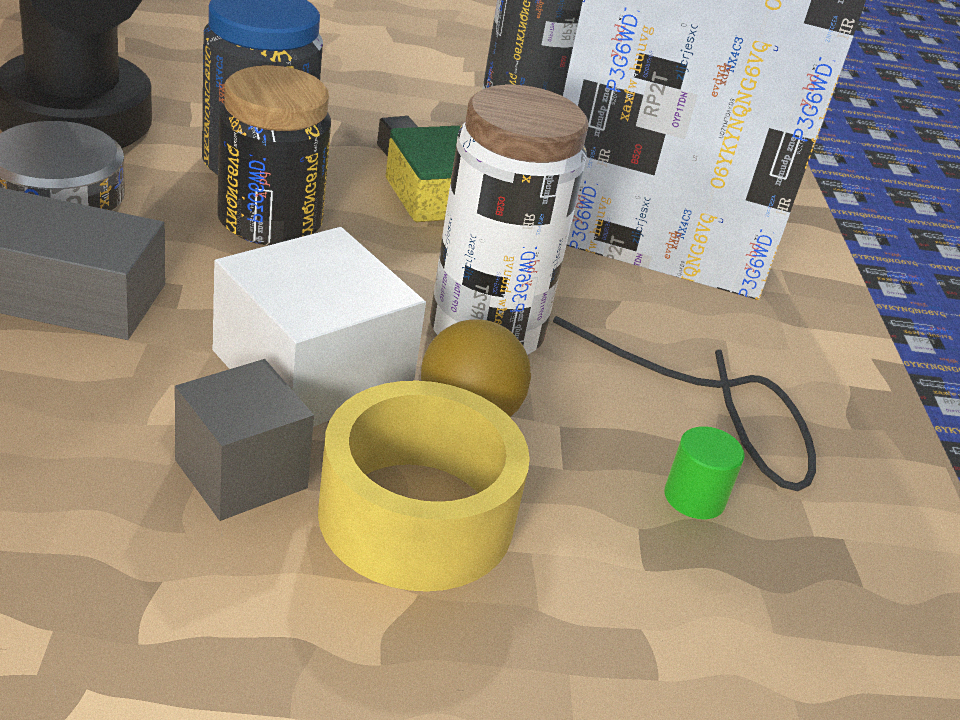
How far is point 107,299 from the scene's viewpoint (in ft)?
2.15

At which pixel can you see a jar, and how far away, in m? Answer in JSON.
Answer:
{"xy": [509, 210], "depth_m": 0.640}

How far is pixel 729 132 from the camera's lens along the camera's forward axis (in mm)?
749

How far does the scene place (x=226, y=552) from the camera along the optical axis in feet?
1.83

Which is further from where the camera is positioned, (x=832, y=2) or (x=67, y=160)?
(x=67, y=160)

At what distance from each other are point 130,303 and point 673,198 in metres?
0.35

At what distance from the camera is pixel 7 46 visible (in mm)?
941

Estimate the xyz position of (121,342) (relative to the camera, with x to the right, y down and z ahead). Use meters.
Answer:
(-0.203, -0.010, 0.671)

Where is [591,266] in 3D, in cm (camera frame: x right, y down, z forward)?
(7.6, -6.4, 81.2)

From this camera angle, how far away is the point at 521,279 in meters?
0.67

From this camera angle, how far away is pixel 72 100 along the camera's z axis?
32.03 inches

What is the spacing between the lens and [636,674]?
539 mm

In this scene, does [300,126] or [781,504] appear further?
[300,126]

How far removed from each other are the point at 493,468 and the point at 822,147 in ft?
7.44

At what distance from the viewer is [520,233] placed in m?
0.65

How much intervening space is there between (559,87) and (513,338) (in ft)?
1.00

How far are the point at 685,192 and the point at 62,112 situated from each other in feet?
1.39
